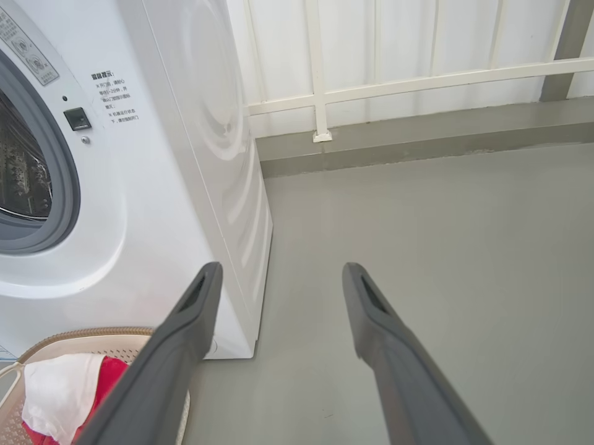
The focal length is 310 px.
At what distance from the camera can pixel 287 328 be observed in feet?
1.97

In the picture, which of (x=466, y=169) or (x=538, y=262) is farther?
(x=466, y=169)

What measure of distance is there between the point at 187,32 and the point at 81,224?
0.28 meters

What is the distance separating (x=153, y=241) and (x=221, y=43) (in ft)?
1.17

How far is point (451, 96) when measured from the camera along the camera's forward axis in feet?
3.83

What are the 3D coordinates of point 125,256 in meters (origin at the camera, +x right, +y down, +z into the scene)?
(-0.229, 0.045, 0.386)

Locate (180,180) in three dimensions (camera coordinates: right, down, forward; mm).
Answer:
(-127, -46, 320)

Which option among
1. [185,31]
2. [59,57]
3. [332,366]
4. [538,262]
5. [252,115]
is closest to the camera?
[59,57]

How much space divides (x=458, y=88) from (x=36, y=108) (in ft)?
4.18

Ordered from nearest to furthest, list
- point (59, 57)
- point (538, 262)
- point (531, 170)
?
point (59, 57) → point (538, 262) → point (531, 170)

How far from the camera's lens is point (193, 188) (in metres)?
0.34

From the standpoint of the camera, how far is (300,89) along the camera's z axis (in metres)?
1.07

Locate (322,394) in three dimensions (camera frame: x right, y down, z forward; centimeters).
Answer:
(4.0, 27.4, 48.9)

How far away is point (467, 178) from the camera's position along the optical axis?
0.94 meters

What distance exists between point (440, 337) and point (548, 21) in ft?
3.50

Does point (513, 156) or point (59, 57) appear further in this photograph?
point (513, 156)

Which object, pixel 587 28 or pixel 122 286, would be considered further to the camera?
pixel 587 28

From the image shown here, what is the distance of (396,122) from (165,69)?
105.5 centimetres

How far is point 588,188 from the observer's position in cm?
80.5

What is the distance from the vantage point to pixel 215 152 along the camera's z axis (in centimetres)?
42.6

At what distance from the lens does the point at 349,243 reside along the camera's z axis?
30.62 inches

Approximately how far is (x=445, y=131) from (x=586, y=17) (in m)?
0.52

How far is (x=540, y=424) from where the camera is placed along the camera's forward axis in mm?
422
